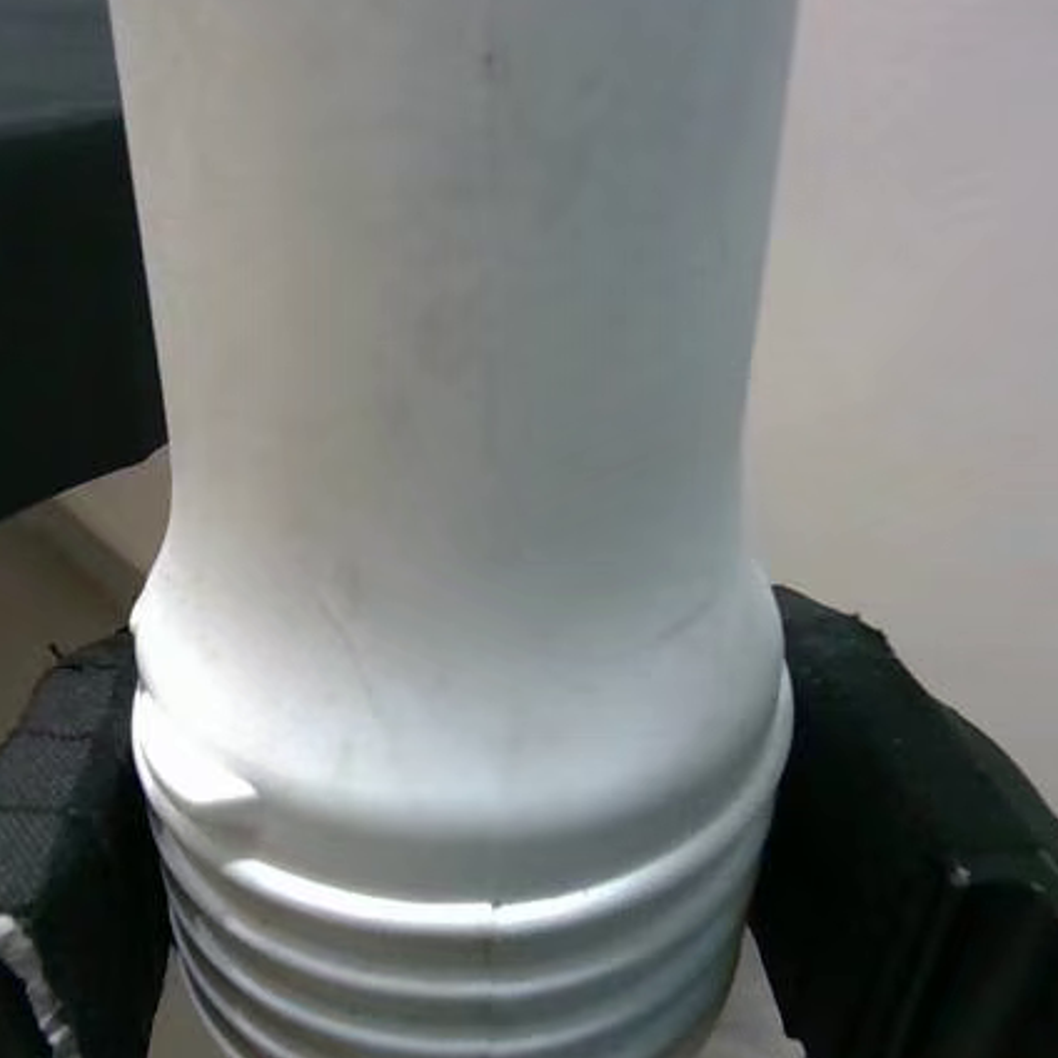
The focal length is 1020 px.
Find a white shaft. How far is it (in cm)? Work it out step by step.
Position in the image: (462, 719)
Edge pixels: (173, 519), (739, 519)
Apparent size = 739 − 173 = 566 px
Real size ≈ 3.6 cm
Distance = focal length × real size / apparent size = 1020 × 3.6 / 566 = 6.5 cm
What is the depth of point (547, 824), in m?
0.059
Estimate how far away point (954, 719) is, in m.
0.070
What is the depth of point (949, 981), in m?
0.062
